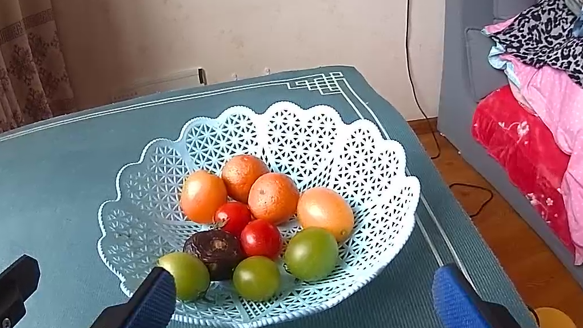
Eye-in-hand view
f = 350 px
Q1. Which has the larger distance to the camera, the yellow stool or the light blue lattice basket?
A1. the yellow stool

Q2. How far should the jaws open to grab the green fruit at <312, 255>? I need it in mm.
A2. 33 millimeters

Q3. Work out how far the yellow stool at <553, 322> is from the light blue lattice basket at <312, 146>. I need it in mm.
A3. 888 millimeters

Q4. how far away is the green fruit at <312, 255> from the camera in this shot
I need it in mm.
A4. 210 millimeters

